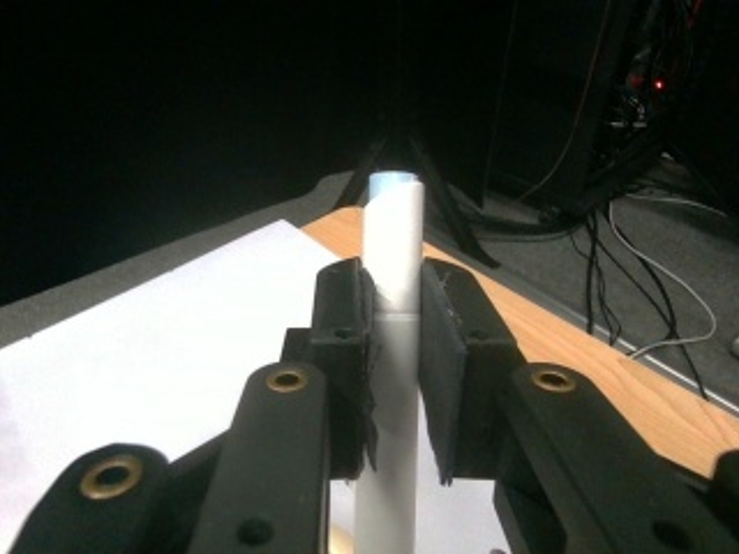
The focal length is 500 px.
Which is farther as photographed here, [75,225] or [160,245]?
[160,245]

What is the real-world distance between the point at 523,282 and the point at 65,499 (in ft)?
4.743

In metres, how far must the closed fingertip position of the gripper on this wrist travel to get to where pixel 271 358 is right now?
0.272

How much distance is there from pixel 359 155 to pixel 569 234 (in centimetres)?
71.3

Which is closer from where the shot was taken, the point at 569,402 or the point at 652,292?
the point at 569,402

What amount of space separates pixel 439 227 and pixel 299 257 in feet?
3.882

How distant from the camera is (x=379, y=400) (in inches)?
3.74

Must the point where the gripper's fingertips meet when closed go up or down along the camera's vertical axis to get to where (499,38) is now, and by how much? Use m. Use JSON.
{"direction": "up", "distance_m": 0.591}

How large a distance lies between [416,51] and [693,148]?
0.993m

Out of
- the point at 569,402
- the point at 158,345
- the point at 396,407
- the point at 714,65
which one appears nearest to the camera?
the point at 569,402

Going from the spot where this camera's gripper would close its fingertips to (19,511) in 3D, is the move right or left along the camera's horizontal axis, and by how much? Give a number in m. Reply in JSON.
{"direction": "left", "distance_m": 0.205}

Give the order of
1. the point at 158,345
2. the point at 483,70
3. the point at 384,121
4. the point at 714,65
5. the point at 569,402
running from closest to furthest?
1. the point at 569,402
2. the point at 158,345
3. the point at 483,70
4. the point at 384,121
5. the point at 714,65

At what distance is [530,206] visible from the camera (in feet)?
5.352

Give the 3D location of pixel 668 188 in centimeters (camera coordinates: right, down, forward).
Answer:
(103.2, -30.8, 178.7)

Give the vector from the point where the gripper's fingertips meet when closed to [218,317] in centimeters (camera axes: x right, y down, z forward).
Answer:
(-12.6, 2.7, 29.2)

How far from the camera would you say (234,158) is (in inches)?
54.74

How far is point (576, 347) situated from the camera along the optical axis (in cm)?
40.7

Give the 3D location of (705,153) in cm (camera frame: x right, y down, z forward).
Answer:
(102.8, -37.9, 158.9)

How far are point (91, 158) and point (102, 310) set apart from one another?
35.82 inches

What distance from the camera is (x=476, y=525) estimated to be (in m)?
0.277

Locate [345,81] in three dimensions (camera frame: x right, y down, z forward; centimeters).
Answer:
(-7.4, -58.5, 149.9)

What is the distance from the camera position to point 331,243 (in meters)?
0.515

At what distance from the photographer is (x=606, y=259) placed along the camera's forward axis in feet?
4.903

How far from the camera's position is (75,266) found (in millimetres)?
1250

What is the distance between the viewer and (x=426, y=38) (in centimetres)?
137.3

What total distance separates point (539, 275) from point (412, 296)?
4.686 feet

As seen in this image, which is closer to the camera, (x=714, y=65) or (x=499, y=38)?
(x=499, y=38)
